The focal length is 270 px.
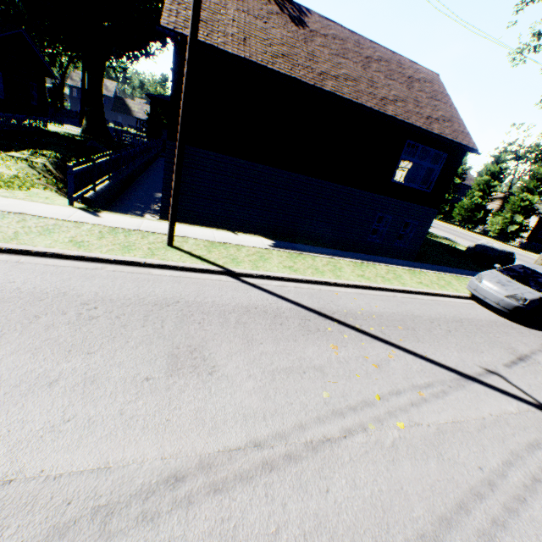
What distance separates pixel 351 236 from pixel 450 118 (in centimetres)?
865

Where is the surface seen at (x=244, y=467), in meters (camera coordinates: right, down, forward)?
(-0.28, 2.03, 2.81)

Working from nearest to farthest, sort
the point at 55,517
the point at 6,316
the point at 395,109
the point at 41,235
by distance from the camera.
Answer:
the point at 55,517, the point at 6,316, the point at 41,235, the point at 395,109

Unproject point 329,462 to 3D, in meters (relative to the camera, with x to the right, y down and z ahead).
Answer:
(0.67, 2.18, 3.08)

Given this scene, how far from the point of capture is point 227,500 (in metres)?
2.51

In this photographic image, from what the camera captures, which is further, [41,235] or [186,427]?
[41,235]

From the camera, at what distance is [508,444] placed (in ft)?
13.1

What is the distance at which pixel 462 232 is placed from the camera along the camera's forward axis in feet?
121

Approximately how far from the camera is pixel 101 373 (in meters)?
3.40

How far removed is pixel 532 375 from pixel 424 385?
3.39m

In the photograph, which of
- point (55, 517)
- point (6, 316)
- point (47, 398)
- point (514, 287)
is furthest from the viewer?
point (514, 287)

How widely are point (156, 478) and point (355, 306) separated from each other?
5692 mm

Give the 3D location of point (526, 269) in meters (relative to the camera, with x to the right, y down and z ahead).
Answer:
(9.37, -0.05, 9.95)

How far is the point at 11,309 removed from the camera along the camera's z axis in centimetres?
400

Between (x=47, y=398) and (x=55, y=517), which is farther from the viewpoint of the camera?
(x=47, y=398)

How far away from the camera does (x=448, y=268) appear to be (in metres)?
13.5

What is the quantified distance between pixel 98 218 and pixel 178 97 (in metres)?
5.77

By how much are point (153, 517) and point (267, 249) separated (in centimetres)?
749

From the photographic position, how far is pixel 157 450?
2.76m

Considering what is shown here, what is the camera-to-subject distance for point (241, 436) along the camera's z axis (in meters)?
3.11

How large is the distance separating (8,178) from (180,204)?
18.7ft

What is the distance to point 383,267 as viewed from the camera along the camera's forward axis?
10742mm
